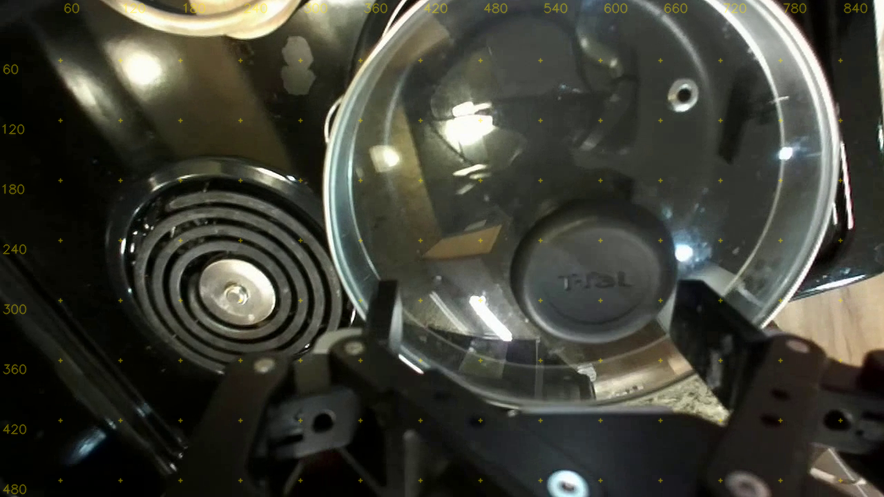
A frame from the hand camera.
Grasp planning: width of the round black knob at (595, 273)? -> Around 2.0 inches.
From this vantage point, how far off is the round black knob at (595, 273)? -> Around 6.5 inches.
